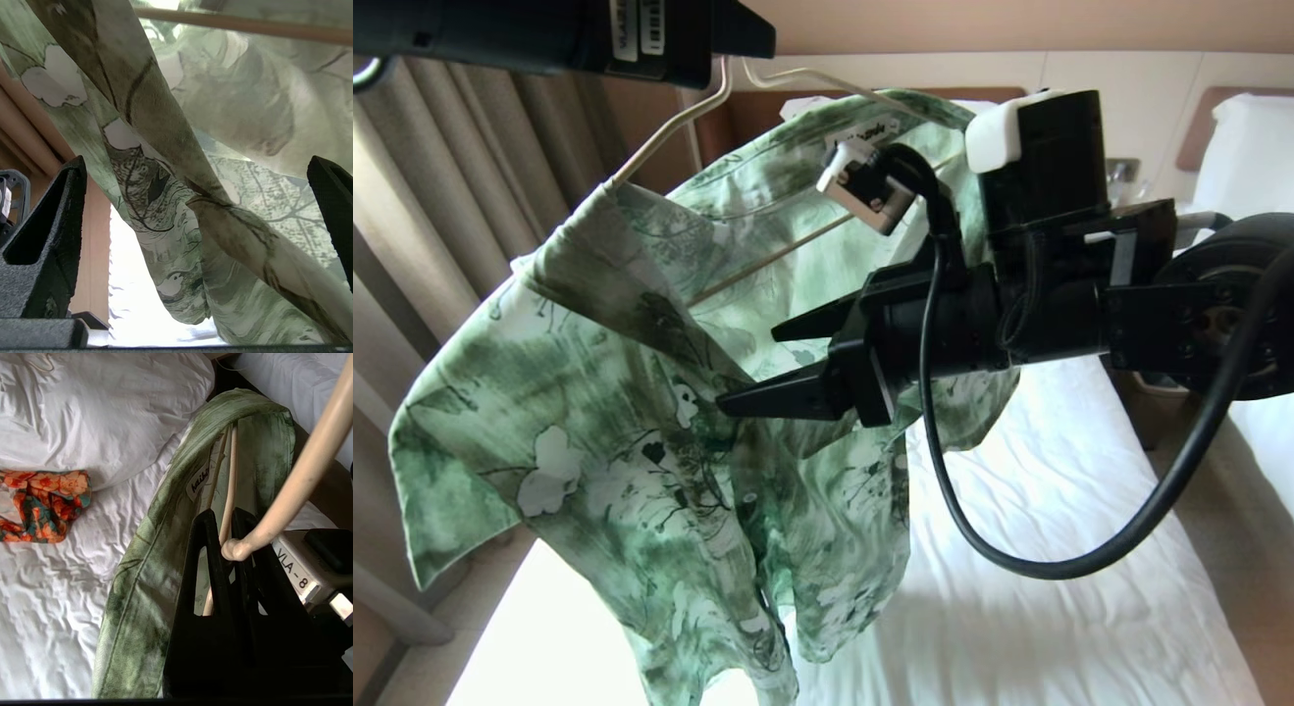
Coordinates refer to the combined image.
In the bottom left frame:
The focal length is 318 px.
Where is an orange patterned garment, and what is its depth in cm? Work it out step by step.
Pixel: (24, 505)
Endpoints: (21, 470), (21, 541)
Apparent size = 541 − 470 = 71 px
Physical size ≈ 22.8 cm
Distance from the camera = focal length × physical size / apparent size = 318 × 22.8 / 71 = 102.1 cm
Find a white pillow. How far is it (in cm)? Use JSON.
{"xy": [53, 412], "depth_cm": 96.7}
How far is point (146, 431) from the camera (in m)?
1.105
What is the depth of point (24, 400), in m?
0.927
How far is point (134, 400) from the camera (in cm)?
106.7
